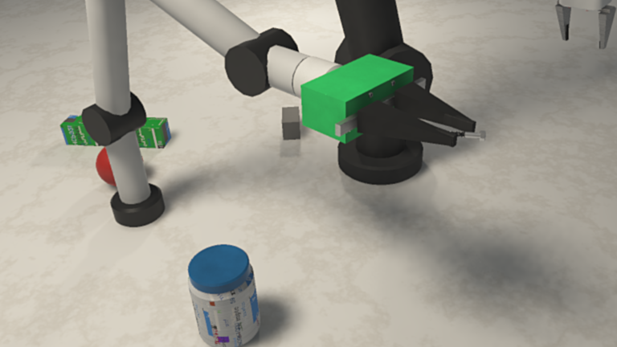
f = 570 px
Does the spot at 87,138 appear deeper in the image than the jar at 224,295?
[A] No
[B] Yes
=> [B]
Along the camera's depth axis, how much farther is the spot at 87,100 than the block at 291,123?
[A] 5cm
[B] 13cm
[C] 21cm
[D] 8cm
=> [C]
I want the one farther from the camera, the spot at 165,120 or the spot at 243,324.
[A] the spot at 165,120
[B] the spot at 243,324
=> [A]
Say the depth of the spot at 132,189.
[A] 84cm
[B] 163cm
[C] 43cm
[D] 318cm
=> [A]
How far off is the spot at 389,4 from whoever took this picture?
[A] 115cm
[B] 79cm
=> [B]
